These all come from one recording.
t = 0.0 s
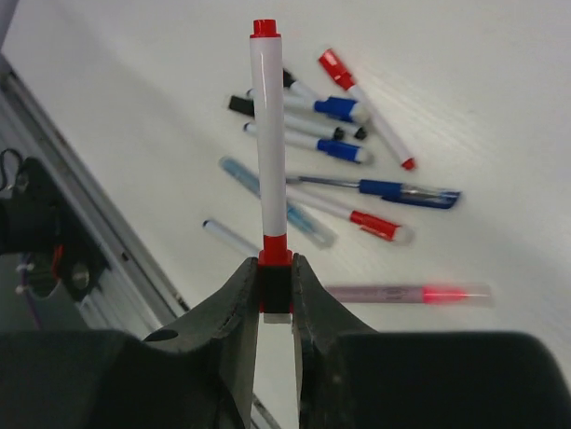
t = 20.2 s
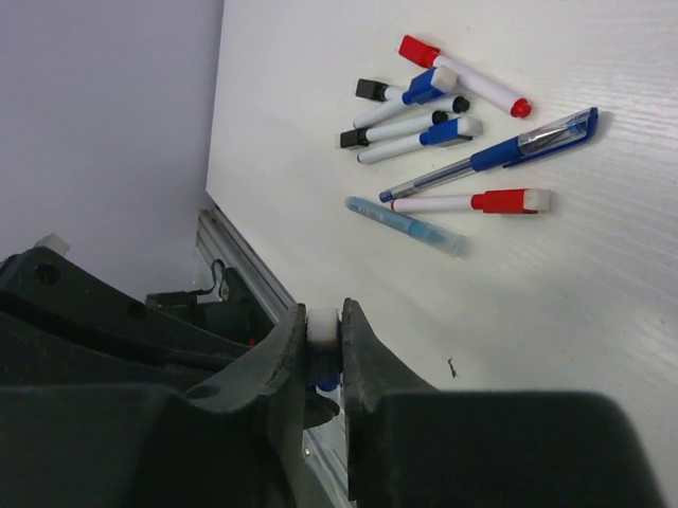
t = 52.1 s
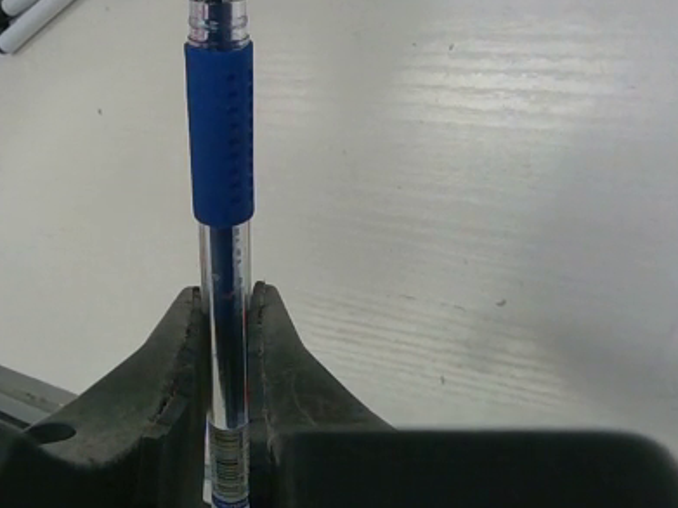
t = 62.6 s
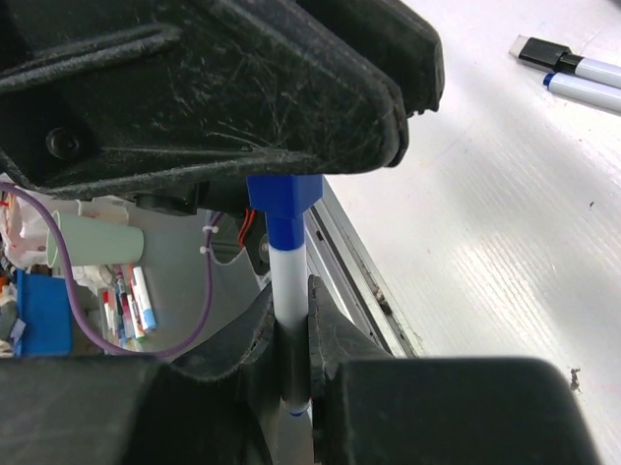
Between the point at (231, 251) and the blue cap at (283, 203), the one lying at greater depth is the point at (231, 251).
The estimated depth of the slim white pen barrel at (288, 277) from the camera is 0.100 metres.
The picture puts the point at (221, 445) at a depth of 0.051 metres.
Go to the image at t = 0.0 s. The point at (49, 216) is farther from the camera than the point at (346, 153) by 0.163 metres.
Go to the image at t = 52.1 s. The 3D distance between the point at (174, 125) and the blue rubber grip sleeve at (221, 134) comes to 0.182 metres.
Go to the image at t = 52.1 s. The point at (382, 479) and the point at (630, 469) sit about 0.012 metres from each other.
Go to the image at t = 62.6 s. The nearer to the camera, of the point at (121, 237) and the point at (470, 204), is the point at (470, 204).
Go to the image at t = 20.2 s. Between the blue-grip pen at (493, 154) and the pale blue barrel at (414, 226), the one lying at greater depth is the pale blue barrel.
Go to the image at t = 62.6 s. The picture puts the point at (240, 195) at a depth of 0.395 metres.
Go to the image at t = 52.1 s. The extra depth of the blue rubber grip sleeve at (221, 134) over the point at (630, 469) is 0.067 metres.
